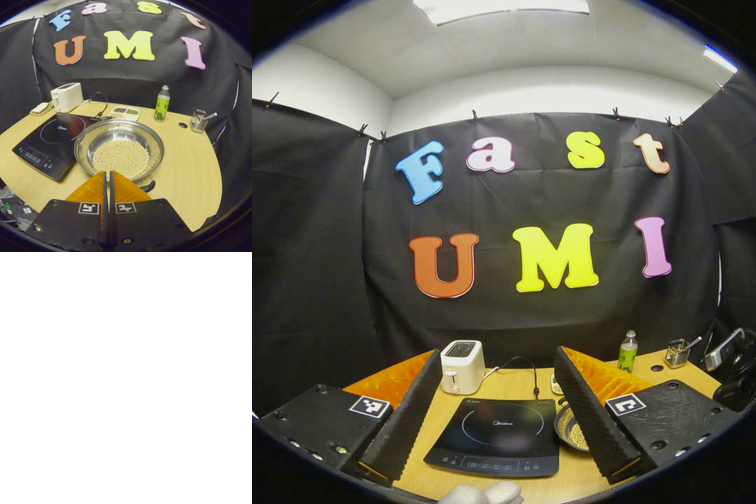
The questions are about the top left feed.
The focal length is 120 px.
what's the real distance the pot at <119, 148> to the bench at <189, 164>
28.0 cm
Distance of the pot at <119, 148> from the lens?
39.3 cm
Looking at this photo, what's the depth of the bench at <189, 164>?
35.3 cm
So how far away from us is the induction cooktop at <49, 140> in this picture?
33.7 cm
Find the difference in distance from the camera, pixel <94, 98> versus pixel <155, 114>.
24.9 cm
